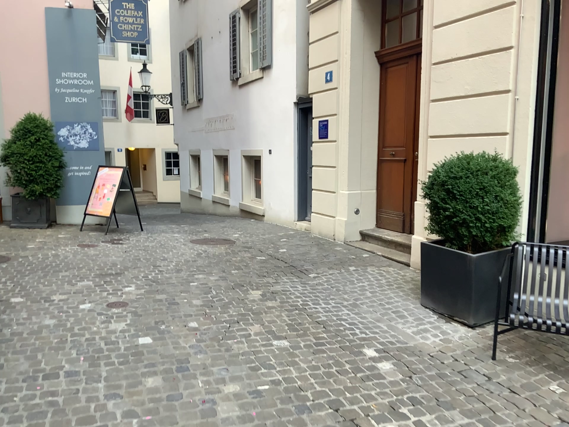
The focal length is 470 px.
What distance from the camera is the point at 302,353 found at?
3203 mm

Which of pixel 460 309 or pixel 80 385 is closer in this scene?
pixel 80 385

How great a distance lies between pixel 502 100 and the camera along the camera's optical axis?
14.1 ft

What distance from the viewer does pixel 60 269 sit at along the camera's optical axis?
479cm

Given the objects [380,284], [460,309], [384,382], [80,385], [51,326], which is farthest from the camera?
[380,284]

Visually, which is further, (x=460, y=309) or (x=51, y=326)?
(x=460, y=309)

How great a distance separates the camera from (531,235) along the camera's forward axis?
430 centimetres

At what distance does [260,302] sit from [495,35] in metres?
3.22

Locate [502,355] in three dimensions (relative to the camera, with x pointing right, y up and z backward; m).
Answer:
(1.58, -1.01, -3.36)

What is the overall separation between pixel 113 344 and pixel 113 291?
112cm

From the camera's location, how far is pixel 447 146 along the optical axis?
4.89 m

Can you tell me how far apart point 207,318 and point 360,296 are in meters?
1.55

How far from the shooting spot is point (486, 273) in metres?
3.81

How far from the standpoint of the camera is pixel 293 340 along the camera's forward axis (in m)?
3.41

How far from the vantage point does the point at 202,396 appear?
2.59m

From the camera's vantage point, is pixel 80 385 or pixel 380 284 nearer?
pixel 80 385

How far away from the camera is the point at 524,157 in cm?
416

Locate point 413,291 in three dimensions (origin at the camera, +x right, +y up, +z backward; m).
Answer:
(1.33, -0.77, -4.72)

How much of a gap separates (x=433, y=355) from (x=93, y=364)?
2250 millimetres

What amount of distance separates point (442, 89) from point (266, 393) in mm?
3646

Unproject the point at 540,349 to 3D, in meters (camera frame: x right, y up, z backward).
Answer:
(1.90, -0.99, -3.46)

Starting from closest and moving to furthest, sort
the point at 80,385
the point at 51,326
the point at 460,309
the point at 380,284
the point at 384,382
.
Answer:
the point at 80,385 < the point at 384,382 < the point at 51,326 < the point at 460,309 < the point at 380,284

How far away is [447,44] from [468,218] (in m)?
2.02
